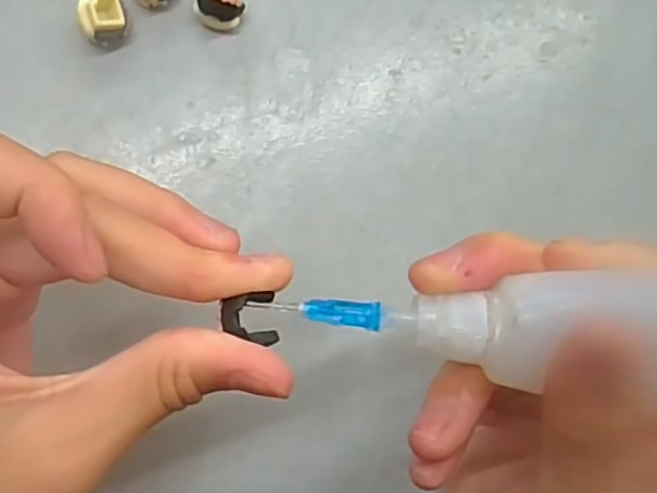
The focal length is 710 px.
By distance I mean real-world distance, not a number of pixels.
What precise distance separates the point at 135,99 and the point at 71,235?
0.106 m

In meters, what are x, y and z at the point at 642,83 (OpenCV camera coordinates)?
(0.111, -0.058, 0.252)

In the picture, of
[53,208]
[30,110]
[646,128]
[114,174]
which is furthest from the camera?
[646,128]

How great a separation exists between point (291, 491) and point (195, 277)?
0.346ft

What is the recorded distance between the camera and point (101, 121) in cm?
23.3

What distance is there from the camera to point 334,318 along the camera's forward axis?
6.43 inches

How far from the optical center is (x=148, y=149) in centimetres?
23.4

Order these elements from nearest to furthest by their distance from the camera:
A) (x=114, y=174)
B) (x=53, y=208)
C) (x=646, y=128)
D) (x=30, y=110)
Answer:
(x=53, y=208), (x=114, y=174), (x=30, y=110), (x=646, y=128)

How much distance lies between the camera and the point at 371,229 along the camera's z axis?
0.785 feet

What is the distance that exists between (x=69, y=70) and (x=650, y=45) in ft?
0.666

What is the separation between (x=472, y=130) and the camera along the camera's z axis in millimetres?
246

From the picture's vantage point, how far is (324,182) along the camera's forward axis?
0.239 meters

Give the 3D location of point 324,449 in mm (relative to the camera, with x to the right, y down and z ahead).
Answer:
(-2, 66, 235)

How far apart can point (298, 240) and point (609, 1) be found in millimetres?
141

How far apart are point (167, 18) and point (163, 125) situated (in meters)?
0.037

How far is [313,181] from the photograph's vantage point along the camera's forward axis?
9.41 inches

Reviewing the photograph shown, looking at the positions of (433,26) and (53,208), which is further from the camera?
(433,26)

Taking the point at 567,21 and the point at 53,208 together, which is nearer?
the point at 53,208

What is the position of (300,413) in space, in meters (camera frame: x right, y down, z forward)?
(-0.009, 0.054, 0.235)

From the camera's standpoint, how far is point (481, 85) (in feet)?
0.811

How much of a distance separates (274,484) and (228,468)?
0.016m

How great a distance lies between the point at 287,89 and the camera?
240 mm
